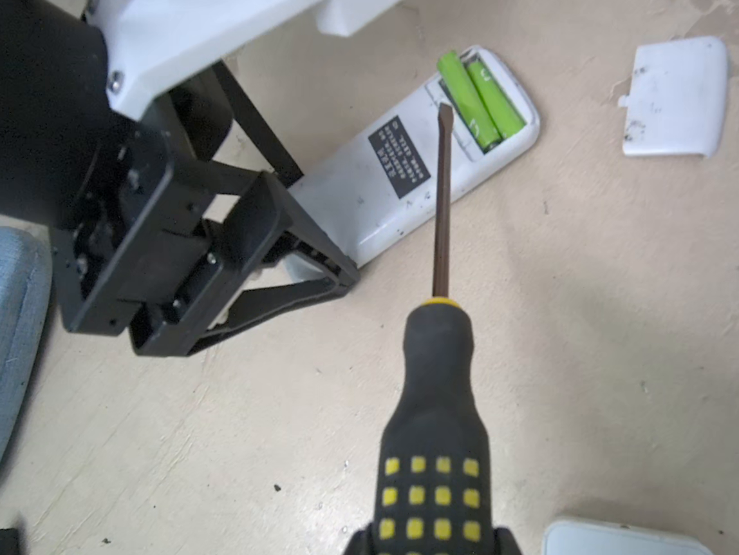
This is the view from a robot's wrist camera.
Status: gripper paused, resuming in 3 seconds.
Distance from camera: which is greater, the spot at pixel 393,308 or the spot at pixel 74,64? Tell me briefly.
Answer:
The spot at pixel 393,308, by depth.
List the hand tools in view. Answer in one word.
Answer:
Screwdriver
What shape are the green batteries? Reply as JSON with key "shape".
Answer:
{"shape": "cylinder"}
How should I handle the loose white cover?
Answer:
Grip it gently by its edges so its small tab doesn't break.
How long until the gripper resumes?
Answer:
3 seconds
